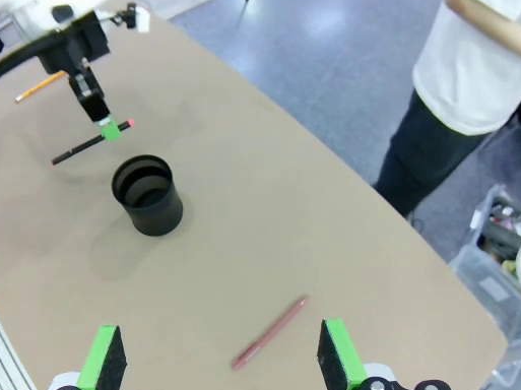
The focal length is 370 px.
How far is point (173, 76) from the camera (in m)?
0.67
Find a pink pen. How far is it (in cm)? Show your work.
Position in the image: (298, 305)
Edge pixels: (233, 368), (307, 297)
Size in the image = √((307 − 233)² + (368 − 297)²) = 103 px
Physical size ≈ 14.0 cm
Depth = focal length × physical size / size in the image = 370 × 14.0 / 103 = 50.3 cm
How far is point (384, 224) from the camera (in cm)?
53.2
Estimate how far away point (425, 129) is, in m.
0.72
